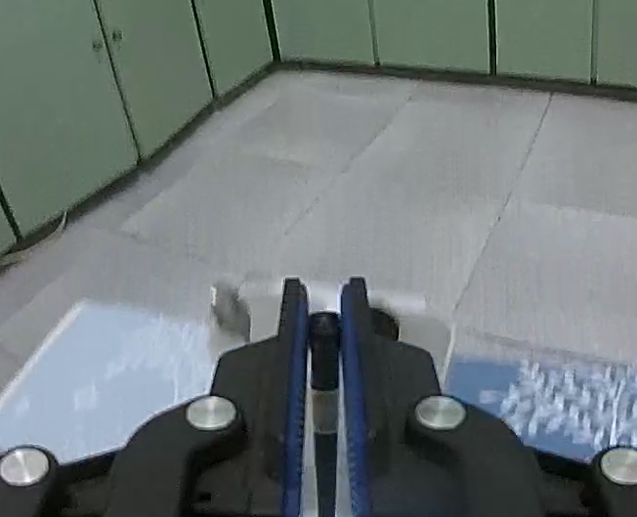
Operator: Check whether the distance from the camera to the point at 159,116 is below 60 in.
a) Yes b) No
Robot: b) No
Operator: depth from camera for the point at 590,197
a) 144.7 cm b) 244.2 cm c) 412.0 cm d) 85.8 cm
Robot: a) 144.7 cm
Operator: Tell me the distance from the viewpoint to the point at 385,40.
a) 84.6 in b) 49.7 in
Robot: a) 84.6 in
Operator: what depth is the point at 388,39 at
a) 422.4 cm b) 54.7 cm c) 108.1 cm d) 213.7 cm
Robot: d) 213.7 cm
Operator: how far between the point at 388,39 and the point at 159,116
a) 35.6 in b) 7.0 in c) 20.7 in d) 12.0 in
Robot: a) 35.6 in
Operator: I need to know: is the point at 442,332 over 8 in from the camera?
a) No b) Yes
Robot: b) Yes
